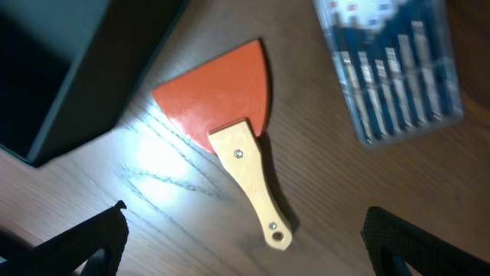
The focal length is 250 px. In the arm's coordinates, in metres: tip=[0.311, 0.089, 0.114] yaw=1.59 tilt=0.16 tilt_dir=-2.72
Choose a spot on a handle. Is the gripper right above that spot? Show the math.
Handle: pixel (233, 142)
Going straight down, the gripper lands at: (251, 141)
Error right in the image: about -0.014 m
Error up in the image: about -0.001 m
Image right, in the arm's axes = (cos(yaw), sin(yaw)) = (cos(1.59), sin(1.59)) = (-0.019, 1.000)
Image up, in the arm's axes = (-sin(yaw), cos(yaw)) = (-1.000, -0.019)
Move = error right * image right + error up * image up = -0.014 * (-0.019, 1.000) + (-0.001) * (-1.000, -0.019) = (0.001, -0.014) m
Target = tip + move = (0.311, 0.089) + (0.001, -0.014) = (0.312, 0.075) m
Distance to move = sqrt(0.001^2 + (-0.014)^2) = 0.014 m
Lined up (within 0.02 m)? 0.014 < 0.02, so yes
